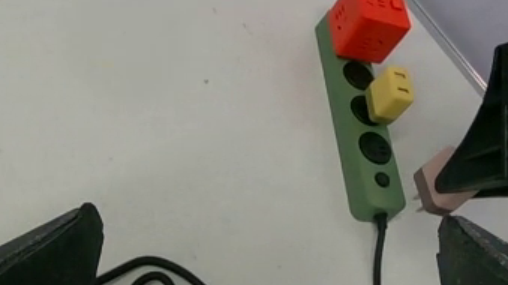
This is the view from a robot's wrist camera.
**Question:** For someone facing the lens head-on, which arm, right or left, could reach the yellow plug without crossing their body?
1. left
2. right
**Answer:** 1

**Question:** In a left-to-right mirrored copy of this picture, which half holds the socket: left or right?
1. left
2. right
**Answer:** 1

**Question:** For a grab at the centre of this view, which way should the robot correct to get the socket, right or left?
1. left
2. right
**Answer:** 2

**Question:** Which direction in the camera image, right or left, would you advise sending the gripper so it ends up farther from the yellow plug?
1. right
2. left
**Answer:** 2

